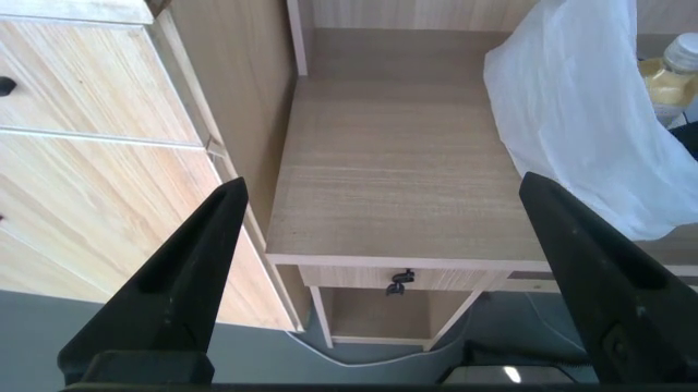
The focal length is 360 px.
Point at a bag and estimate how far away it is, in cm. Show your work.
Pixel: (567, 110)
Opposite edges: (509, 153), (650, 100)
Apparent size = sqrt((650 - 509)^2 + (153 - 100)^2) = 151 px
Actual size ≈ 16.3 cm
Depth = focal length * actual size / apparent size = 360 * 16.3 / 151 = 38.9 cm
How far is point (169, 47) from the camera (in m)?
0.285
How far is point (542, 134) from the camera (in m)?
0.425
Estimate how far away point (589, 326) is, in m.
0.093
